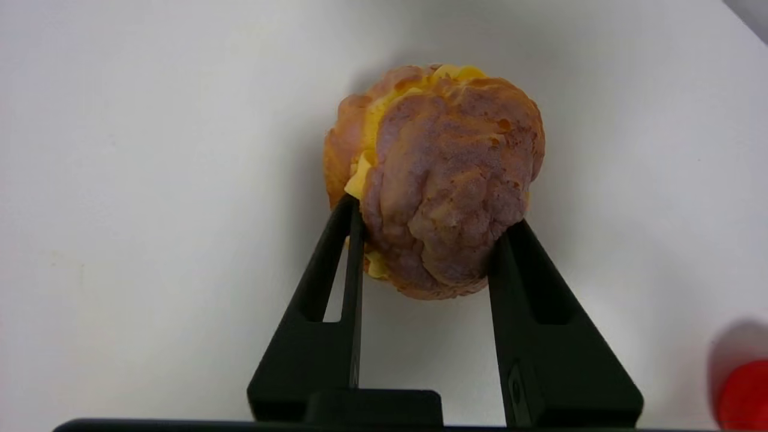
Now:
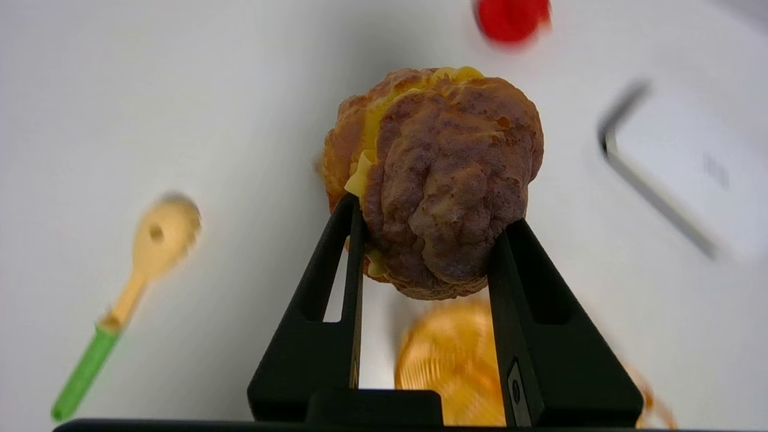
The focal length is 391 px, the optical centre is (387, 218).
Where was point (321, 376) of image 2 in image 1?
on the gripper
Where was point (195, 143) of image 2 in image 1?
out of view
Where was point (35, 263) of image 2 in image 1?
out of view
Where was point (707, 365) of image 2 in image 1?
out of view
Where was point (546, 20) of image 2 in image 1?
out of view
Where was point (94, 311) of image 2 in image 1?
out of view
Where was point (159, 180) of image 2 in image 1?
out of view
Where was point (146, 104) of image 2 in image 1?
[86, 370]
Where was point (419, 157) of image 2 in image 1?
moved
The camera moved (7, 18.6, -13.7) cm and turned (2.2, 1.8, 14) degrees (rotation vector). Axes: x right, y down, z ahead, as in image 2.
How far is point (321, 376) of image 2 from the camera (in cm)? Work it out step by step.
In image 1: it moves with the camera, so can't triangulate
Depth ~ 6.6 cm
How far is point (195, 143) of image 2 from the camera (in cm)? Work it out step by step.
In image 1: out of view, so can't triangulate
Depth ~ 29.1 cm
